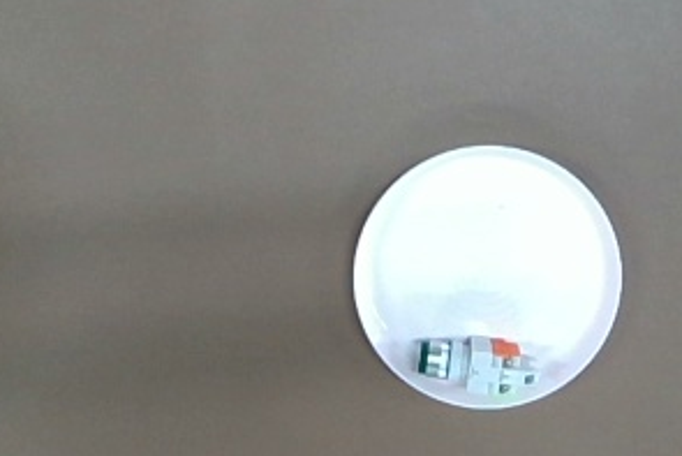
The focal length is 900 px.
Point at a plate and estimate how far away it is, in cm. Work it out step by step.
Pixel: (486, 241)
Opposite edges: (354, 277), (620, 277)
Apparent span = 620 - 354 = 266 px
Physical span ~ 18.5 cm
Depth = focal length * physical span / apparent span = 900 * 18.5 / 266 = 62.6 cm
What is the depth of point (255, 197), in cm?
63.6
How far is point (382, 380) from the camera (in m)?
0.647
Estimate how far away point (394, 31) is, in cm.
62.0
